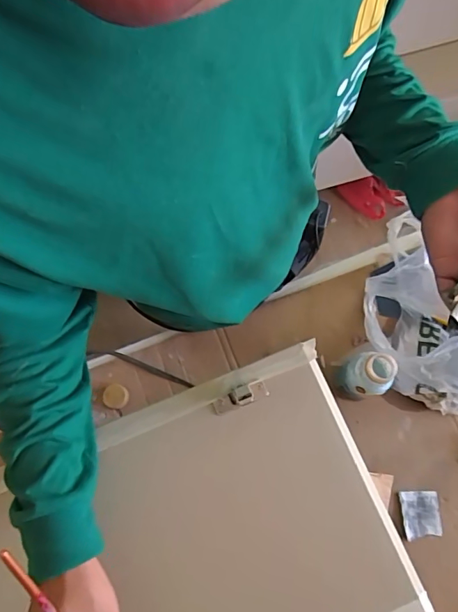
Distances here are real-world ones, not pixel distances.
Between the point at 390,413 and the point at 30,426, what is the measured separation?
547mm

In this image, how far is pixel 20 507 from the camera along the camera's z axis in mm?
395

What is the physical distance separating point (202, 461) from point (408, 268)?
464 millimetres

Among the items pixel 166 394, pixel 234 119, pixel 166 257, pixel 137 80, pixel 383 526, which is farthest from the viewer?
pixel 166 394

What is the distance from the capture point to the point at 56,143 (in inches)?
8.99

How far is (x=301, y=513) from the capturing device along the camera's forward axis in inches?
18.49

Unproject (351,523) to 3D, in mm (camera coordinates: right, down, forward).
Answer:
(127, 225, 458)

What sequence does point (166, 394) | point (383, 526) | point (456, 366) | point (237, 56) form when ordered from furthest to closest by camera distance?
1. point (166, 394)
2. point (456, 366)
3. point (383, 526)
4. point (237, 56)

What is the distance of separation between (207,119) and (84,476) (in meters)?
0.336

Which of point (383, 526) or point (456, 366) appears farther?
point (456, 366)

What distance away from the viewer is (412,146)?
16.96 inches

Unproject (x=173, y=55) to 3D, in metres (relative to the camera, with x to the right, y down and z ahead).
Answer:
(-0.028, -0.124, 0.219)

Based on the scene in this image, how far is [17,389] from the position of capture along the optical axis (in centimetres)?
41.0

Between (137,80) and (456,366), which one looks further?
(456,366)

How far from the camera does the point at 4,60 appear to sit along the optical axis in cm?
19.8

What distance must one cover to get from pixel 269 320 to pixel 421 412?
0.286 m

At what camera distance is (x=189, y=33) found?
0.215 m

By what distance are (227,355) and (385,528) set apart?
1.199ft

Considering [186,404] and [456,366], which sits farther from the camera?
[456,366]

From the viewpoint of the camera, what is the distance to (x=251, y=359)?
2.470ft

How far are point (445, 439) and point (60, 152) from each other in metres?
0.701

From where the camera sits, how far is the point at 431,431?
70.5cm

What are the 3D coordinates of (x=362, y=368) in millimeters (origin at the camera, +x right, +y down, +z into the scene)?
(182, 85, 601)
